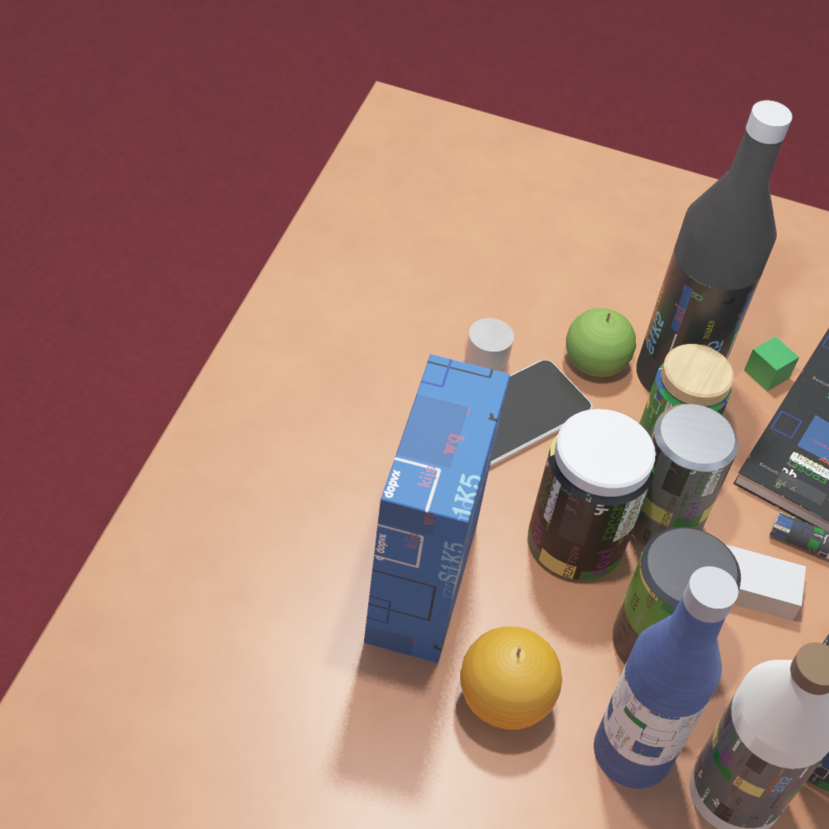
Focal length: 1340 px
From this vantage point, how far off is the can at (685, 469) (metres)? Roughly is fine. Digits only. 1.0
the depth at the block at (769, 584) (metres)? Roughly is fine. Digits only. 1.1
distance from camera to the cylinder at (489, 344) (metres)? Roughly is fine. Digits only. 1.2
What distance separates the cube at (771, 363) from the block at (769, 584) (metres)? Roughly is fine. Digits only. 0.2
How much distance lies between the spot at (781, 571) and the cylinder at (489, 344), point to point (metres)? Roughly is fine. Digits only. 0.3
